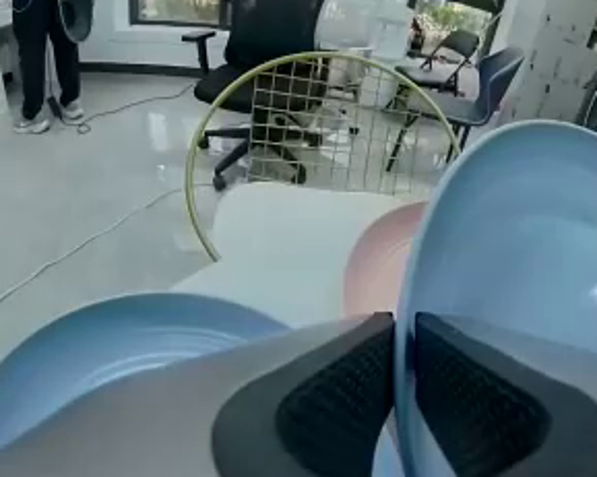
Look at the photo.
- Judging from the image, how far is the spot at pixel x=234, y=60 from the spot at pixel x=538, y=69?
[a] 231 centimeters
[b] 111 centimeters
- [a] 231 centimeters
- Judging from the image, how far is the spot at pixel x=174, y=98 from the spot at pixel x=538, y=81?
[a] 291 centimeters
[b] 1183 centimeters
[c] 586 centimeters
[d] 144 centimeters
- [a] 291 centimeters
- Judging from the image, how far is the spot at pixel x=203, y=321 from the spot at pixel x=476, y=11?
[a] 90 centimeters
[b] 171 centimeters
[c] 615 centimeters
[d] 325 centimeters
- [d] 325 centimeters
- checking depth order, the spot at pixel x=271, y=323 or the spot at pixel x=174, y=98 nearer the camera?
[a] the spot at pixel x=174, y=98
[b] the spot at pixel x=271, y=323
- [b] the spot at pixel x=271, y=323
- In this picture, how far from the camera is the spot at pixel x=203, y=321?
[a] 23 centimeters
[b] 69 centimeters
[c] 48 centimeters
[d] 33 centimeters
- [a] 23 centimeters
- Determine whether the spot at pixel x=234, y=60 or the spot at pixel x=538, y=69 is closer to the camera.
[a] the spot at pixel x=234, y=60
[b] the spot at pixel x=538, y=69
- [a] the spot at pixel x=234, y=60
